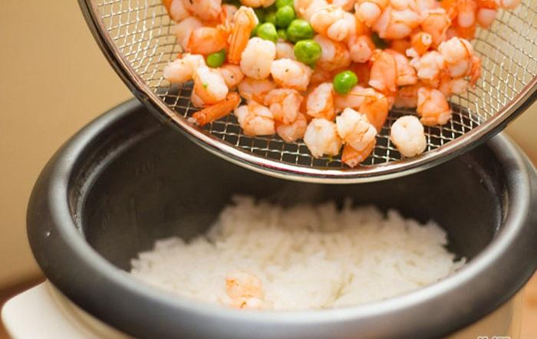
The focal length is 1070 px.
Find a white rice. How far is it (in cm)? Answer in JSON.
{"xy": [304, 255], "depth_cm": 53.4}
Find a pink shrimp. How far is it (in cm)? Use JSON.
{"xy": [356, 133], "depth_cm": 45.3}
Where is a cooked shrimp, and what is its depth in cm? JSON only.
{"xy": [241, 32], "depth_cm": 47.1}
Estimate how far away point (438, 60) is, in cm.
47.1
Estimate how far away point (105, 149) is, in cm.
48.6
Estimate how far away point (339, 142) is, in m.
0.461
